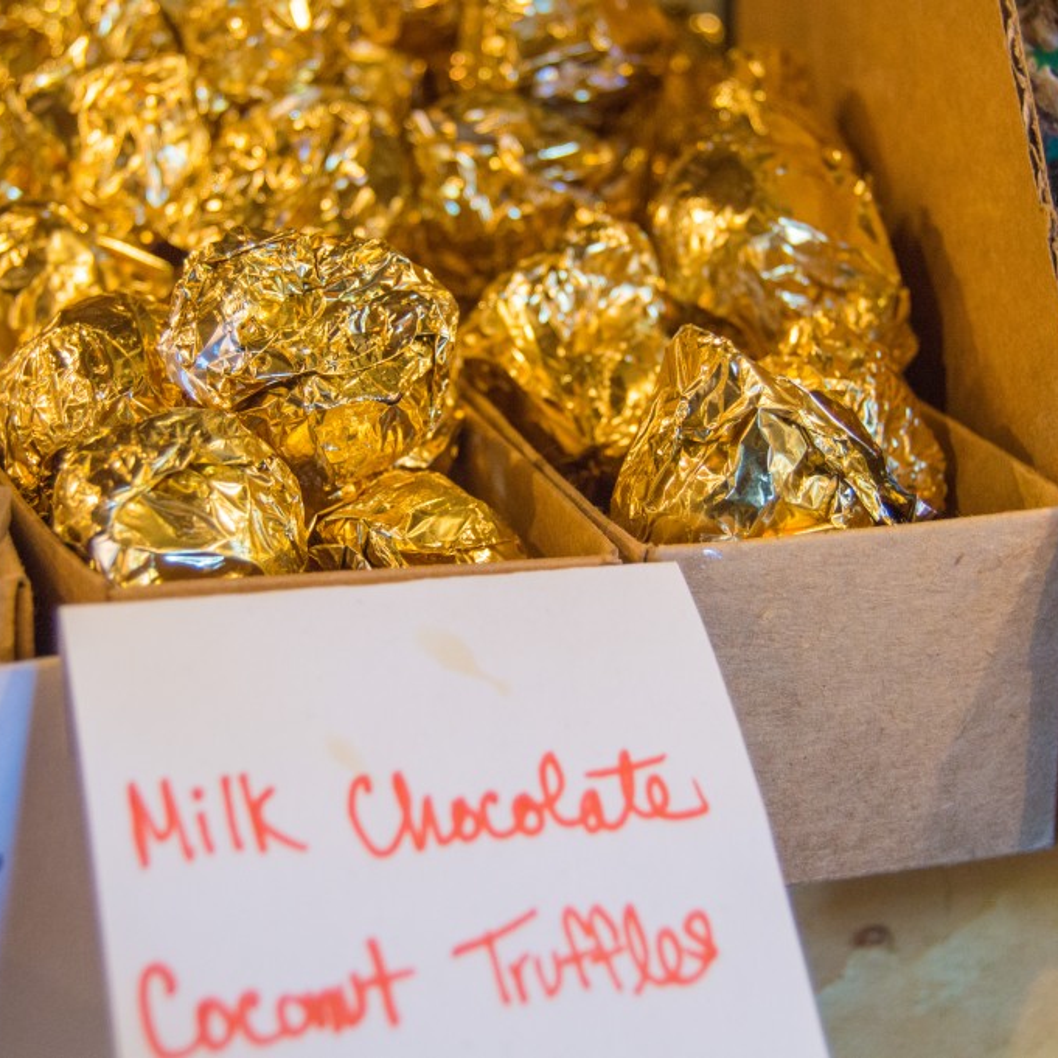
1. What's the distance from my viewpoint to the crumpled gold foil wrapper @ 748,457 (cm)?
29.1
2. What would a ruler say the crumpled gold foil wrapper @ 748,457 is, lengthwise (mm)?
51
